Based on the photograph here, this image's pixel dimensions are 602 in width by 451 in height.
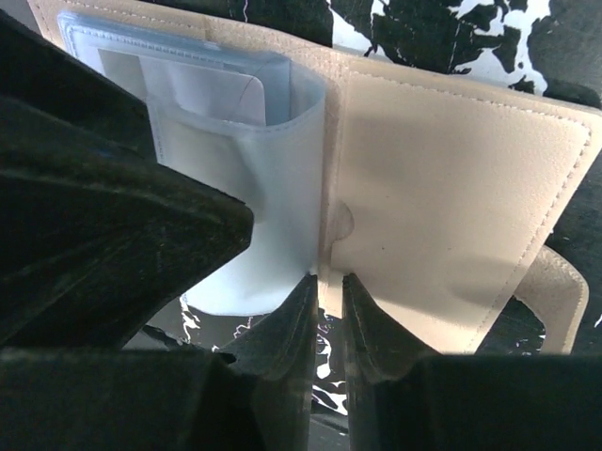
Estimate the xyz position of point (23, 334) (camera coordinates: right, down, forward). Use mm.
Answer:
(-45, 18, 69)

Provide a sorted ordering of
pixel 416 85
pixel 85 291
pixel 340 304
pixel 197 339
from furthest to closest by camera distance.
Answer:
pixel 197 339 → pixel 340 304 → pixel 416 85 → pixel 85 291

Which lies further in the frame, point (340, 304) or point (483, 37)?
point (340, 304)

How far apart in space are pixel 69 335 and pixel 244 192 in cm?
5.9

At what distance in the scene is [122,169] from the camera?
0.06 metres

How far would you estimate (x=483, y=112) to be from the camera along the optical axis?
92mm

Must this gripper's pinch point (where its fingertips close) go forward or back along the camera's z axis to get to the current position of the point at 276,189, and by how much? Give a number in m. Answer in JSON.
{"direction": "back", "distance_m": 0.030}

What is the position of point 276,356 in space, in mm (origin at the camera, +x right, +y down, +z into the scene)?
(-4, 24, 75)

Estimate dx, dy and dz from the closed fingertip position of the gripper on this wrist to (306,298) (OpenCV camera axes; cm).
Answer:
(-0.9, 0.0, -3.3)

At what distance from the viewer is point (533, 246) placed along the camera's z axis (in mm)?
105

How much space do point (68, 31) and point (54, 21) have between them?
0.02m

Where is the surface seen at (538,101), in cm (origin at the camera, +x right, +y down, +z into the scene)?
(5.3, -2.8, 8.7)

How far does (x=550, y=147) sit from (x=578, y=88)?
14mm

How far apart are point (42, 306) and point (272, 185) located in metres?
0.07

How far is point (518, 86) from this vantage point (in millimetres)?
89

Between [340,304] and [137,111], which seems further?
[340,304]

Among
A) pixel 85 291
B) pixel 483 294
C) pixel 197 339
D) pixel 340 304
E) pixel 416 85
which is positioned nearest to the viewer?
pixel 85 291

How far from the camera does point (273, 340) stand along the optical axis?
0.278 ft

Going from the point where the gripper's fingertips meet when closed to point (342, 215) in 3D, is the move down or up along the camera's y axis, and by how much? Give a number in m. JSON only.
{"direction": "up", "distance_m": 0.024}

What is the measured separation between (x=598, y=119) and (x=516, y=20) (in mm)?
28

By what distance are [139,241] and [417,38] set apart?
0.07m

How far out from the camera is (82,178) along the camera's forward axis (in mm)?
59

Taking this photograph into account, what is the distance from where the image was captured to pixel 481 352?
146 millimetres

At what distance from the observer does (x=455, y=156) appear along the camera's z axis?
0.330ft

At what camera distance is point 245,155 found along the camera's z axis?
11.3 cm

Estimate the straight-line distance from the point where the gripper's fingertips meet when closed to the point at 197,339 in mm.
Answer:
122
